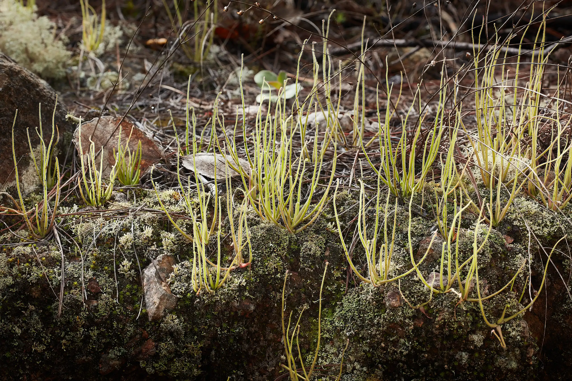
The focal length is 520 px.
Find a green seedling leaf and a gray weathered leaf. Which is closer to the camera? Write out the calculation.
Green seedling leaf: at (274, 96), depth: about 49.6 cm
Gray weathered leaf: at (210, 163), depth: about 39.3 cm
Compare the depths: 39.3 < 49.6
Answer: gray weathered leaf
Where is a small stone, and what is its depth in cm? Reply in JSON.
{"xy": [158, 287], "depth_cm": 32.5}
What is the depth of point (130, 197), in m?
0.380
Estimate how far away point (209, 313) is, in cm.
32.3
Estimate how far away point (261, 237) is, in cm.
34.5
